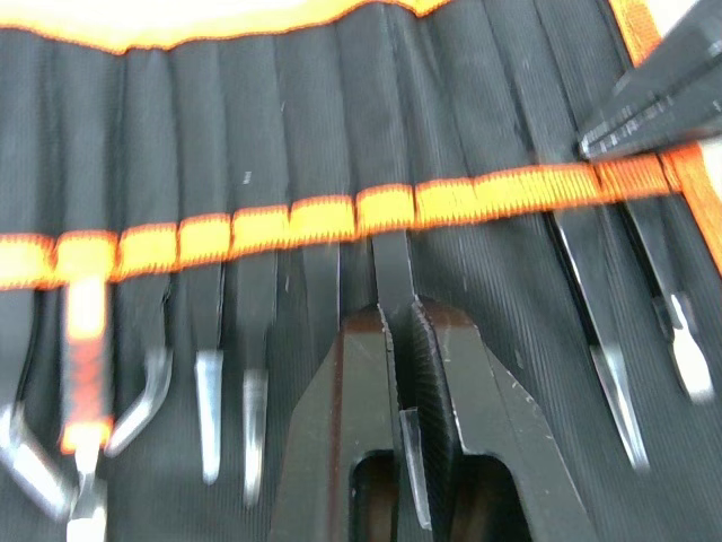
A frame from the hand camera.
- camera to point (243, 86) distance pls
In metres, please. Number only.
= 0.123
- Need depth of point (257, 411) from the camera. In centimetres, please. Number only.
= 10.3
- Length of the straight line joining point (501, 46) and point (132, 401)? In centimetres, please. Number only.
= 13.0
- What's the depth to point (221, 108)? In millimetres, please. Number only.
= 121
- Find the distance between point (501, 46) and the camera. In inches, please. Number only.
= 4.6
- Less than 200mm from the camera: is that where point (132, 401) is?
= Yep
